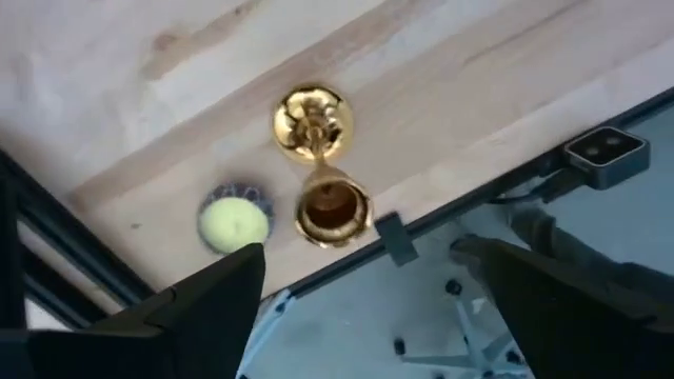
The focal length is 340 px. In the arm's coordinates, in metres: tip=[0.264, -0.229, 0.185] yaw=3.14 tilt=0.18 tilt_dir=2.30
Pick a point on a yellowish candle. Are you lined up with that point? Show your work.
Yellowish candle: pixel (234, 223)
Spot straight below the gripper: (356, 206)
Offset right in the picture ≈ -0.078 m
Offset up in the picture ≈ -0.081 m
Picture right, in the arm's axes = (cos(yaw), sin(yaw)) = (cos(3.14), sin(3.14)) = (-1.000, 0.002)
Picture up, in the arm's axes = (-sin(yaw), cos(yaw)) = (-0.002, -1.000)
Move = offset right · picture right + offset up · picture up = -0.078 · (-1.000, 0.002) + (-0.081) · (-0.002, -1.000) = (0.078, 0.081) m
Target = tip + move = (0.264, -0.229) + (0.078, 0.081) = (0.342, -0.148) m
Length of the move = √(0.078² + 0.081²) = 0.112 m
Lined up (within 0.02 m)? 0.112 ≥ 0.02, so no
